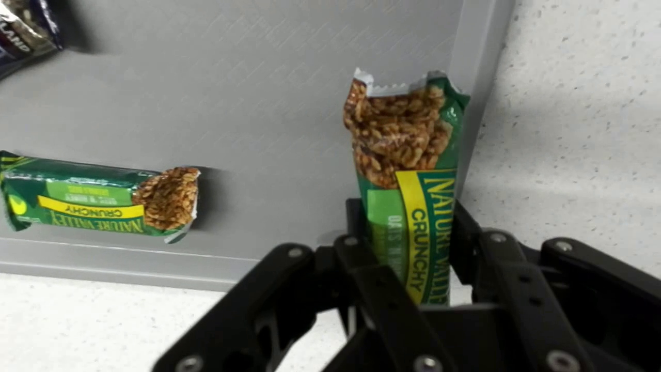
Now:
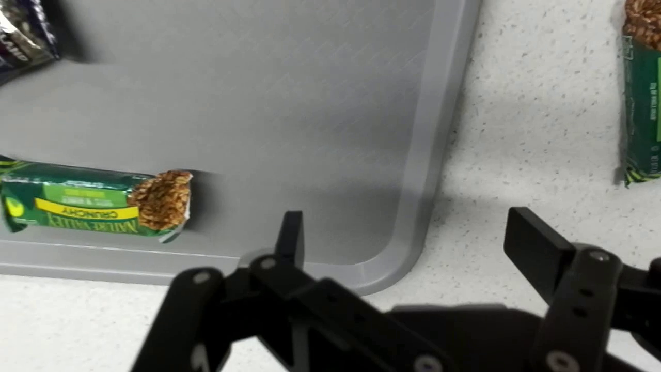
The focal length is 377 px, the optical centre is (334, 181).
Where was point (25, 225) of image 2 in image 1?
[28, 223]
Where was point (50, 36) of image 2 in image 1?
[53, 25]
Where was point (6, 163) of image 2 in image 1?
[10, 159]
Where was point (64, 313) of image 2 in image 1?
[71, 313]
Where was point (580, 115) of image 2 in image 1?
[625, 107]
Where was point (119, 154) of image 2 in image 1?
[124, 149]
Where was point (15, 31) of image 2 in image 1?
[16, 19]
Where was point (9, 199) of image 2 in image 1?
[12, 197]
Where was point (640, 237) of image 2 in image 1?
out of view
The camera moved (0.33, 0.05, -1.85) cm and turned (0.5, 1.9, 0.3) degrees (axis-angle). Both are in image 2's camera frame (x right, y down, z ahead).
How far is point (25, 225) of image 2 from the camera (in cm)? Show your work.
Match in image 1: (28, 223)
Lens distortion: small
Without the rotation = (28, 223) rotated by (-0.5, -1.9, -0.3) degrees = (7, 229)
Disparity in x = 7 - 25 = -18 px
Pixels from centre = 7 - 334 = -327 px
Depth = (focal length × move right - pixels from centre × move ahead) / disparity = (377 × 0.33 - (-327) × (-1.85)) / (-18) = (124.41 - 604.95) / (-18) = -480.54 / (-18) = 26.7 cm
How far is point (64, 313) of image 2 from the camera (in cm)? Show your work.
Match in image 1: (71, 313)
Lens distortion: small
Without the rotation = (71, 313) rotated by (-0.5, -1.9, -0.3) degrees = (52, 321)
Disparity in x = 52 - 64 = -12 px
Pixels from centre = 52 - 334 = -282 px
Depth = (focal length × move right - pixels from centre × move ahead) / disparity = (377 × 0.33 - (-282) × (-1.85)) / (-12) = (124.41 - 521.7) / (-12) = -397.29 / (-12) = 33.1 cm
